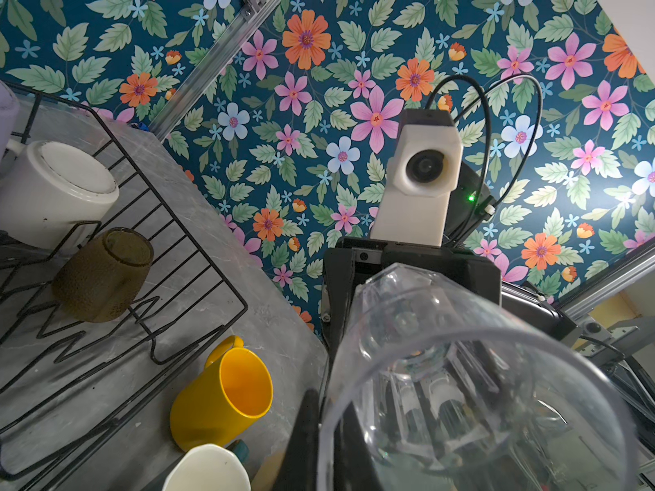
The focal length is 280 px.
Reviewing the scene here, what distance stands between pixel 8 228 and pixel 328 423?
389mm

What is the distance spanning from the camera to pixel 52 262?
0.33 m

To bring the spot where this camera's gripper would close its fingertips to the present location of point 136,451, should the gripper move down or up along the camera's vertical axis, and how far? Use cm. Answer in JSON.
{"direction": "down", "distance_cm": 14.8}

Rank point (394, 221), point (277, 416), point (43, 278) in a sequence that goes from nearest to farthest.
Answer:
point (394, 221) < point (43, 278) < point (277, 416)

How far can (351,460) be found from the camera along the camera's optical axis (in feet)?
0.20

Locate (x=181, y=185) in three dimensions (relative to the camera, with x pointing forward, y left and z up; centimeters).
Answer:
(66.6, 35.2, 13.5)

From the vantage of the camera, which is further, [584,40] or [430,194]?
[584,40]

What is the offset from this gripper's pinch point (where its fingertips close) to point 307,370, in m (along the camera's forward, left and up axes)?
(0.525, 0.046, -0.214)

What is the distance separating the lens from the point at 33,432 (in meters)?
0.23

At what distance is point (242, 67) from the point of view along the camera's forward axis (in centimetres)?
71.0

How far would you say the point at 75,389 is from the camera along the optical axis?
10.72 inches

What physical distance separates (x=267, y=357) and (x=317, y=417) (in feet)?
1.64

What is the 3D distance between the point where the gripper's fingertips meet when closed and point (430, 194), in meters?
0.12

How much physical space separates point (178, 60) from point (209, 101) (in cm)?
10.7

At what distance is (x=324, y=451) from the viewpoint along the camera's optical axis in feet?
0.22

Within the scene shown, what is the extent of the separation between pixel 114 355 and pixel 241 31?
0.70 metres

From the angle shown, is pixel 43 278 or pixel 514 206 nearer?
pixel 43 278

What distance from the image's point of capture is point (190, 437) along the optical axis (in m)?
0.30

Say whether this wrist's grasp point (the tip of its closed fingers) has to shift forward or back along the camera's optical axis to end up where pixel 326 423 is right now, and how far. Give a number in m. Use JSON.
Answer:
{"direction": "back", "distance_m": 0.024}

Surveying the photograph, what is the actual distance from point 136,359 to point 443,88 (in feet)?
2.54

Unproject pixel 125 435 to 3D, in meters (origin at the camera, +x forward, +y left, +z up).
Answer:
(0.283, 0.209, -0.185)

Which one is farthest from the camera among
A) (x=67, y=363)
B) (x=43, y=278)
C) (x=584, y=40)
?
(x=584, y=40)

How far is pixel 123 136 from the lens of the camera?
59.1 centimetres

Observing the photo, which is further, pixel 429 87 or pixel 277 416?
pixel 429 87

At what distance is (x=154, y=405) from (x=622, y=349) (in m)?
0.85

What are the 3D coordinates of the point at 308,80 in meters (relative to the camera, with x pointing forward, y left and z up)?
(0.696, 0.049, 0.388)

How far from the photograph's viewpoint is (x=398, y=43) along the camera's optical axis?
65.3cm
